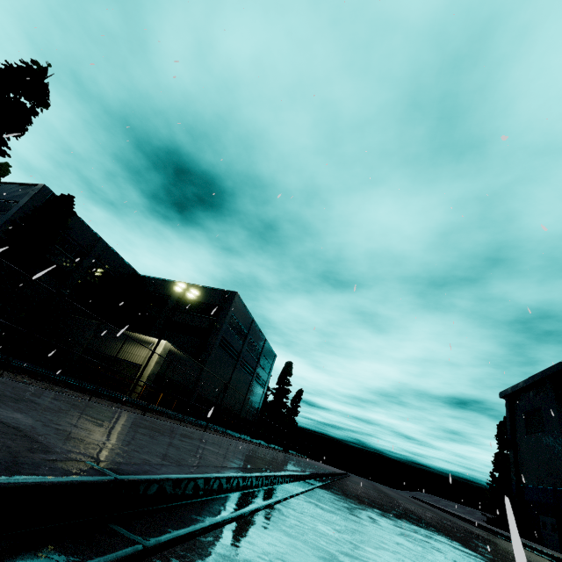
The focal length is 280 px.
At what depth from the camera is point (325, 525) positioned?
4203 mm

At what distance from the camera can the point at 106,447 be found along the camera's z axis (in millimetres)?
2797

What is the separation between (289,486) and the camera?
21.0 feet

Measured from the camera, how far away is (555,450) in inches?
1118

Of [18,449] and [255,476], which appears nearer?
[18,449]

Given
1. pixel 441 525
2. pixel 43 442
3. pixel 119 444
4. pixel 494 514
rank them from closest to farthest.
pixel 43 442 < pixel 119 444 < pixel 441 525 < pixel 494 514

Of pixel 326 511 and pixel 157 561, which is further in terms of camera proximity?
pixel 326 511

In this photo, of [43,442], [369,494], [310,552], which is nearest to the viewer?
[43,442]

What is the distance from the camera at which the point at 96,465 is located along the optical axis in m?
1.99

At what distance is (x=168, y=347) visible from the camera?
25.2 meters

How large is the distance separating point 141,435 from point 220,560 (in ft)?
10.6

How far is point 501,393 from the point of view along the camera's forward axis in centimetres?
3875

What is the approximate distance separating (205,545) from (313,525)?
2547 millimetres

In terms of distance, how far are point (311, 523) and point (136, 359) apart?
2461 cm

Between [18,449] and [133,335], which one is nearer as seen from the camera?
[18,449]

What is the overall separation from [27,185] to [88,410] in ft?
116

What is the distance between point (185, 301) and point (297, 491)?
3381 cm

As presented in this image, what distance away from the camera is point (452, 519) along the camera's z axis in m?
21.5

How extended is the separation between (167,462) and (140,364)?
79.8 feet

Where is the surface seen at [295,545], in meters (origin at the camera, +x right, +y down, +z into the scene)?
(0.15, 2.67, 2.84)

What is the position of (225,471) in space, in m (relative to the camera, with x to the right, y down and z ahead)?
(-0.75, 2.54, 3.76)

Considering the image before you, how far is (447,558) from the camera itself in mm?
4996

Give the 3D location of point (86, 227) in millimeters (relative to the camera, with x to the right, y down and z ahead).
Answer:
(-22864, -6245, 33031)
